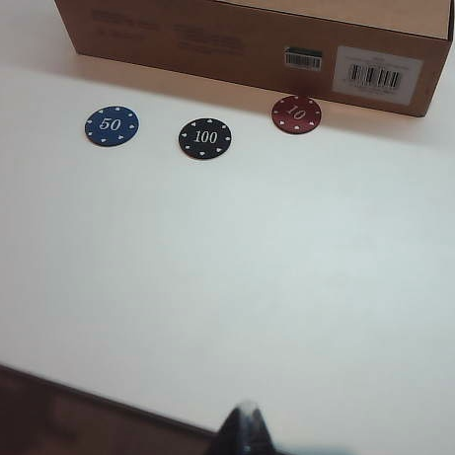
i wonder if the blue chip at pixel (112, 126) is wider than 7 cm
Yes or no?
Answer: no
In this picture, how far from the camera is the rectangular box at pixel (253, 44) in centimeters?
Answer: 32.8
